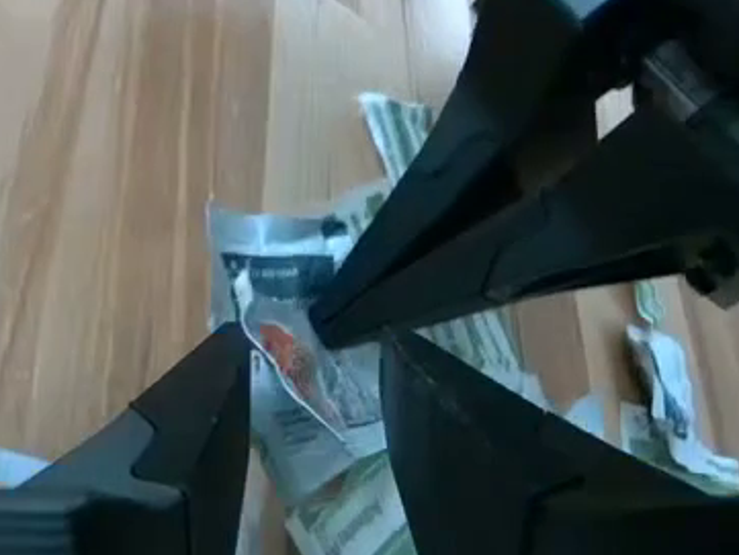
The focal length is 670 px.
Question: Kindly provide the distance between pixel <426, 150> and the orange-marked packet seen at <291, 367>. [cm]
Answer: About 4.9 cm

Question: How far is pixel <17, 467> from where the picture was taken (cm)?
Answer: About 9.1 cm

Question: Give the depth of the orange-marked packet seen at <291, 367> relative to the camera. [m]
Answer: About 0.129 m

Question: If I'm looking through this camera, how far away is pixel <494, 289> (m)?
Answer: About 0.121 m

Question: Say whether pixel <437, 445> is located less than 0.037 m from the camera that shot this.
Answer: No

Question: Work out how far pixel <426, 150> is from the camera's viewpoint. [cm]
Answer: About 12.7 cm

